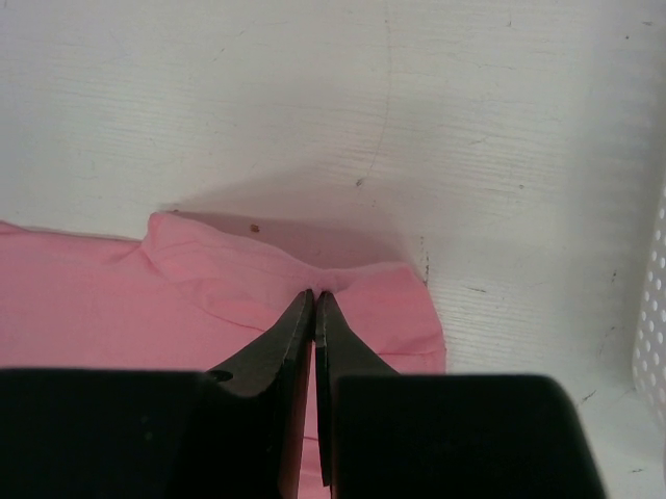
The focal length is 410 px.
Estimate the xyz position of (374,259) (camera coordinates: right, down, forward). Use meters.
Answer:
(0.025, 0.002, 0.254)

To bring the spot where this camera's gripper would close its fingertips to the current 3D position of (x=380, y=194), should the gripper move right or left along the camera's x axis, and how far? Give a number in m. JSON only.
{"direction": "right", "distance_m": 0.034}

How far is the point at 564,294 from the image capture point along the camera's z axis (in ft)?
0.782

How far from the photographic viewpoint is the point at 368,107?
0.232m

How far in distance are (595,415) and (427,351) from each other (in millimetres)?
113

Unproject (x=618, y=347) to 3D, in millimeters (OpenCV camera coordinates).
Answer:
(170, 55, 240)

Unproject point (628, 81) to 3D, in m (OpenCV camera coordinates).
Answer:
(0.151, -0.090, 0.207)

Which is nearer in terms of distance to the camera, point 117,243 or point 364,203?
point 364,203

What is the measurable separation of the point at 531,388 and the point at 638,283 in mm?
251

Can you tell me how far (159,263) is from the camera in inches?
10.76

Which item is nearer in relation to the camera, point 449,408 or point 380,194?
point 449,408

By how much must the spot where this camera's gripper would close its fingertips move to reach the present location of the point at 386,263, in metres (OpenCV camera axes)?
(0.039, -0.012, 0.103)

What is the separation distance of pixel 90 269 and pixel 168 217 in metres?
0.080

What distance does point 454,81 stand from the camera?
8.71 inches

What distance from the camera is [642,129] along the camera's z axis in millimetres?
211

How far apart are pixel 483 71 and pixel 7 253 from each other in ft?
1.145

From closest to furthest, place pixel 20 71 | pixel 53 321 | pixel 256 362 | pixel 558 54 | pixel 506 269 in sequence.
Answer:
pixel 256 362 → pixel 558 54 → pixel 506 269 → pixel 20 71 → pixel 53 321

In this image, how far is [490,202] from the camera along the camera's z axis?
0.233 m

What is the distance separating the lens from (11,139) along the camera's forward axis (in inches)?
10.97

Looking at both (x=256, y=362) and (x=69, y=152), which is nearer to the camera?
(x=256, y=362)

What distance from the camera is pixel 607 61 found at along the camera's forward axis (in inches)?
8.12

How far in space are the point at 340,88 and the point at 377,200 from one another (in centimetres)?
6.7

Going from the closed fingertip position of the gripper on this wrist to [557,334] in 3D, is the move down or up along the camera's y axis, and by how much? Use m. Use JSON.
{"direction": "down", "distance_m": 0.031}

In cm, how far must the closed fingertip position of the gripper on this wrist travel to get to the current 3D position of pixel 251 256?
12.1

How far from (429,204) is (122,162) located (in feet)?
0.658

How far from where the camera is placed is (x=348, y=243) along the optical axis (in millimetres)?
254

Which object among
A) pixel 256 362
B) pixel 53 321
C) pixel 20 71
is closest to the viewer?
pixel 256 362
